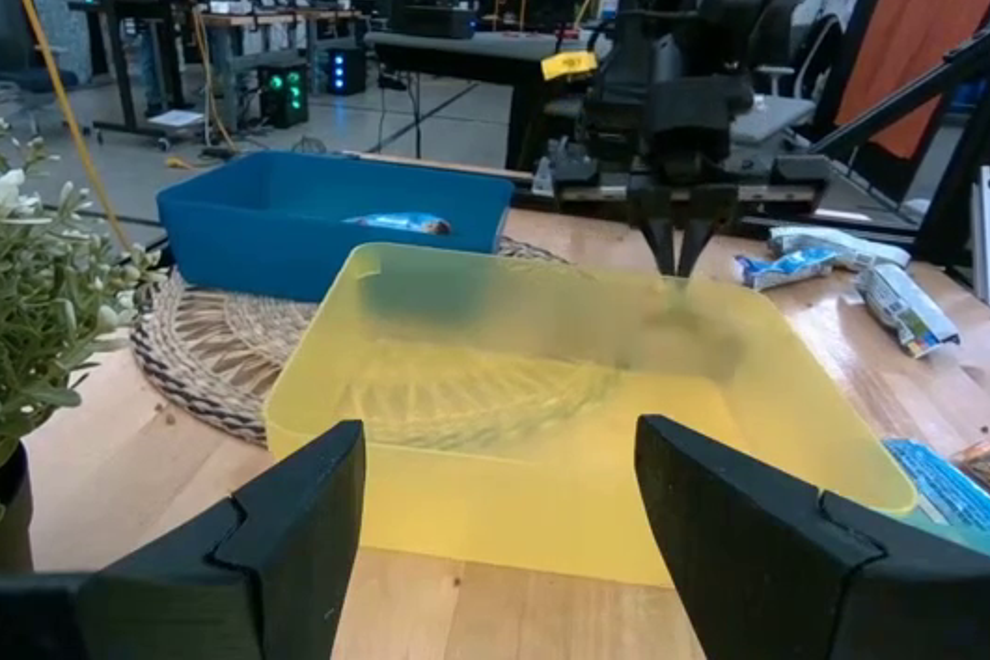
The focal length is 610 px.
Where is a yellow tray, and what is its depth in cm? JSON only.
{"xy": [588, 418], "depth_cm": 36.7}
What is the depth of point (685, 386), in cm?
40.2
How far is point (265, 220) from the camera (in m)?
0.430
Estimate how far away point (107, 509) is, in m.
0.282
